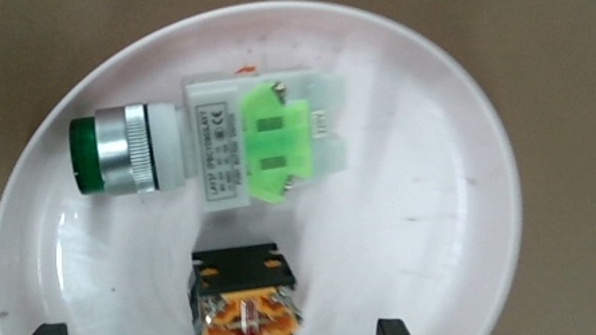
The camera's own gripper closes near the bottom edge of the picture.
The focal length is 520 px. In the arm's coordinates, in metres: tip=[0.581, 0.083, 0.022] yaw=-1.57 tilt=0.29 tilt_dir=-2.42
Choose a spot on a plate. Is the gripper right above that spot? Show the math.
Plate: at (408, 235)
Where the gripper would land: (224, 326)
Offset right in the image ≈ 0.077 m
Offset up in the image ≈ 0.009 m
Image right, in the arm's axes = (cos(yaw), sin(yaw)) = (cos(-1.57), sin(-1.57)) = (0.001, -1.000)
Image up, in the arm's axes = (-sin(yaw), cos(yaw)) = (1.000, 0.001)
Move = offset right × image right + offset up × image up = 0.077 × (0.001, -1.000) + 0.009 × (1.000, 0.001) = (0.009, -0.077) m
Goal = tip + move = (0.581, 0.083) + (0.009, -0.077) = (0.590, 0.006) m
Length of the move = √(0.009² + (-0.077)²) = 0.078 m
Lined up (within 0.02 m)? 0.078 ≥ 0.02, so no
